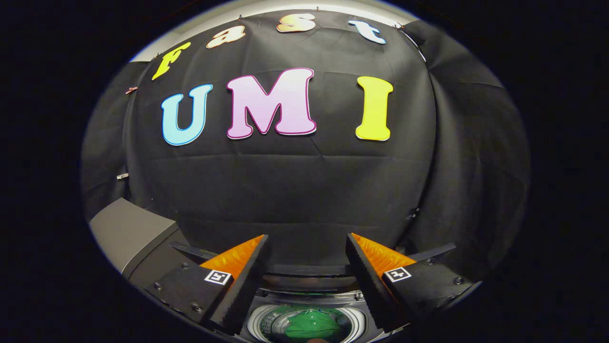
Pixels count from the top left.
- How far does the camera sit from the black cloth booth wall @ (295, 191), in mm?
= 622
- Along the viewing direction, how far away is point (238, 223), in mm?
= 648
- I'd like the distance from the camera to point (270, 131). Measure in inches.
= 21.6
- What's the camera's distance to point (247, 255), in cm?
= 10.5
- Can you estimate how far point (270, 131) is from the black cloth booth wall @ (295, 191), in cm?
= 28.6
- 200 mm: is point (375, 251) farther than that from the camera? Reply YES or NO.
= NO
